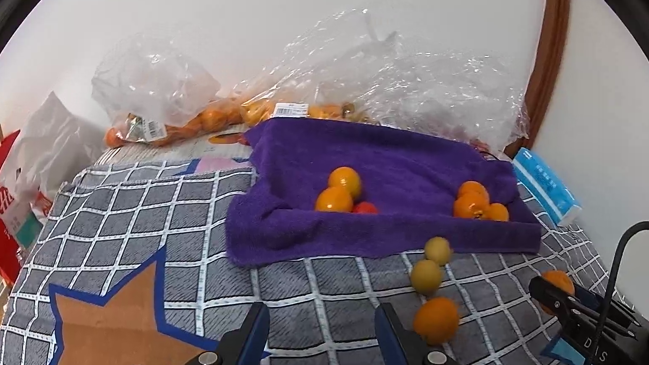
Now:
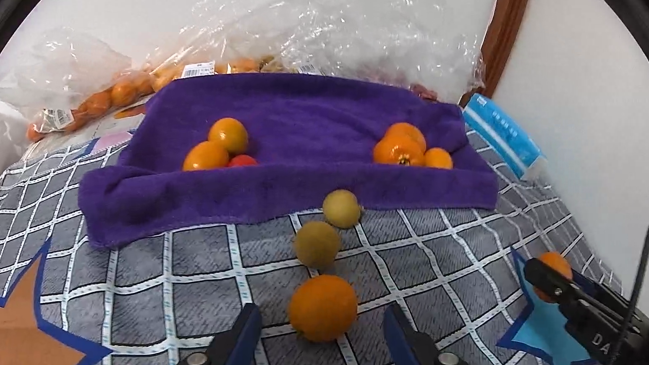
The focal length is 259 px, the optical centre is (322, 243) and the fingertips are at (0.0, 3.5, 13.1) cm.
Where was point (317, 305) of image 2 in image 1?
[438, 320]
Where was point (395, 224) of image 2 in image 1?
[470, 264]
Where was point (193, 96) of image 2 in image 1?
[296, 137]
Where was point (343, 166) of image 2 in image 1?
[443, 220]
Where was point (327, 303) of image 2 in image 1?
[444, 318]
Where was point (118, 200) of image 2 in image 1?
[273, 229]
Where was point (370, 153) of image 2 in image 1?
[450, 206]
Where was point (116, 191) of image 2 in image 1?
[267, 219]
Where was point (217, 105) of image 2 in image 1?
[315, 148]
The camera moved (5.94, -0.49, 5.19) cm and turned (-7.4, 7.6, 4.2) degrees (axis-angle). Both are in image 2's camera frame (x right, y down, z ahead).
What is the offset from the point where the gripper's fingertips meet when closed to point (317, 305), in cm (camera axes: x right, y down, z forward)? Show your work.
In image 1: (438, 320)
Lens distortion: too large to triangulate
Depth ≈ 11.1 cm
Right of the camera = (x - centre x) * depth / focal length = (317 - 322) * 11.1 / 259 = -0.2 cm
Down from the camera = (y - centre y) * depth / focal length = (305 - 243) * 11.1 / 259 = 2.7 cm
From the fingertips = (right, down, depth) - fingertips = (-0.2, 2.7, 11.1) - (0.0, 3.5, 13.1) = (-0.2, -0.8, -2.0) cm
Is that point where the fingertips would close? maybe
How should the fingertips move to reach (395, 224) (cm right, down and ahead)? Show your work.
In image 1: (470, 264)
Lens distortion: too large to triangulate
Depth ≈ 18.7 cm
Right of the camera ≈ 5.5 cm
Down from the camera ≈ -1.4 cm
From the fingertips = (right, down, depth) - fingertips = (5.5, -1.4, 18.7) - (0.0, 3.5, 13.1) = (5.5, -4.9, 5.6) cm
Is that point where the fingertips would close? no
